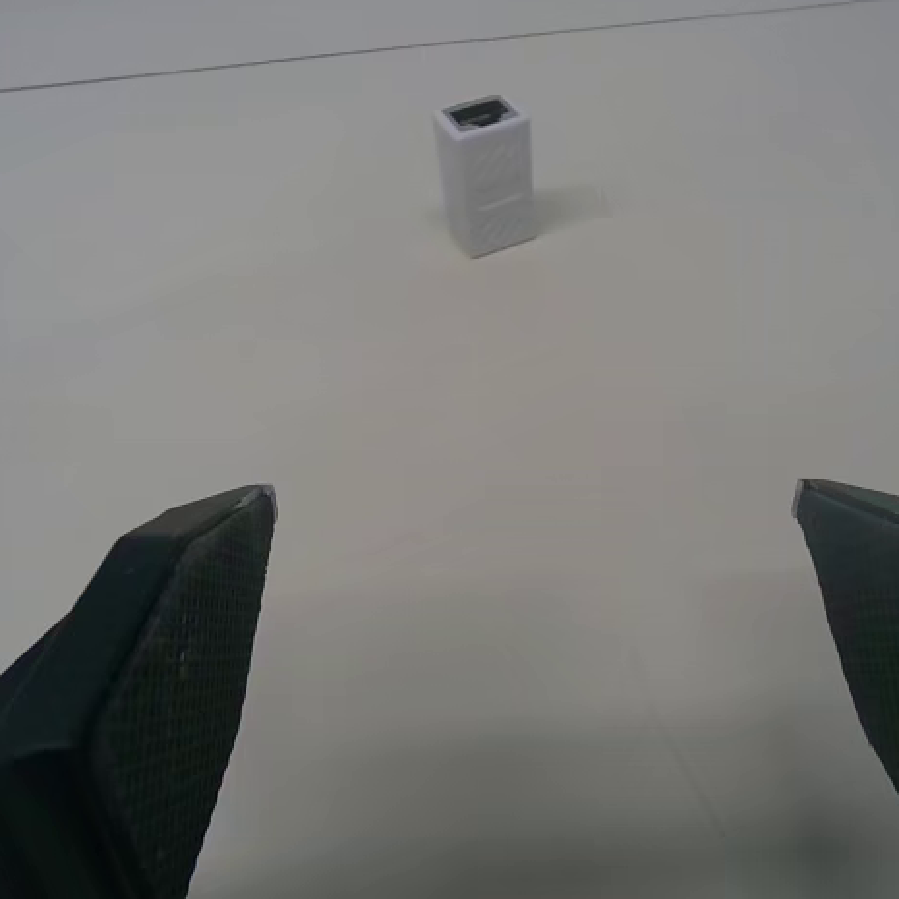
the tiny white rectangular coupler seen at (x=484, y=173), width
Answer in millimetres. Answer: It's about 23 millimetres across.
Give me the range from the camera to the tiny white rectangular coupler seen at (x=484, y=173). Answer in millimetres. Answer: Looks like 193 millimetres.
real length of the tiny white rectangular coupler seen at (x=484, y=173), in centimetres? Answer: Roughly 3.9 centimetres.
